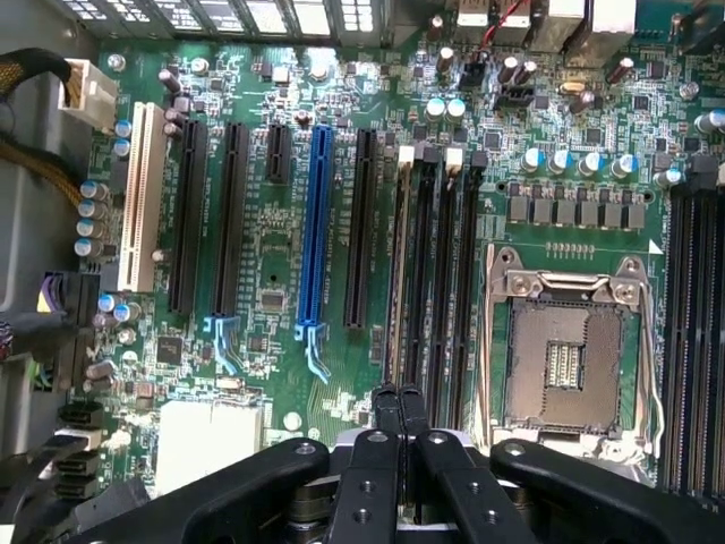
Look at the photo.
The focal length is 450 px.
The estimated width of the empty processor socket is 4.8 centimetres.
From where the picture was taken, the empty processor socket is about 19.8 centimetres away.
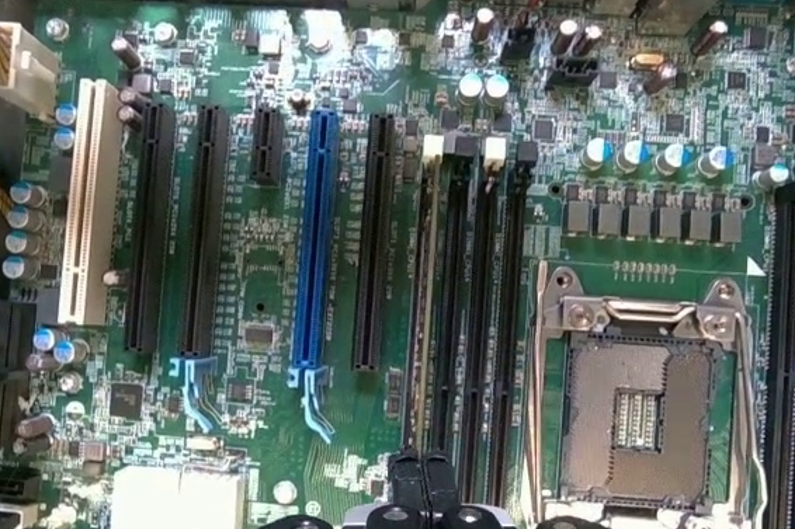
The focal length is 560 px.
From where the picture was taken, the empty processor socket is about 19.0 centimetres away.
